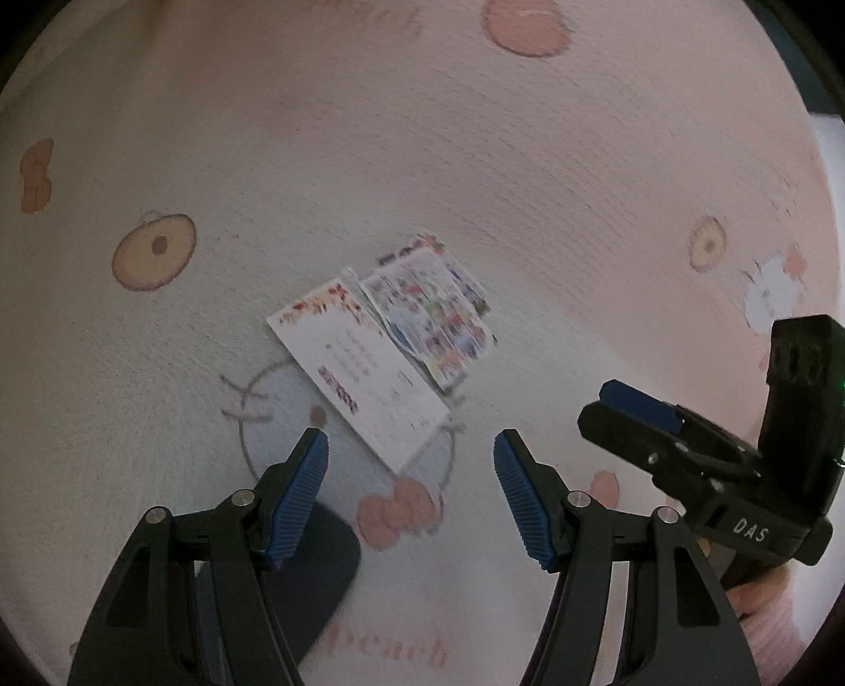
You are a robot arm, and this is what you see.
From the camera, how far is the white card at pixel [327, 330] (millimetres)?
~170mm

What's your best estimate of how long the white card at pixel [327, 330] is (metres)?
~0.104m

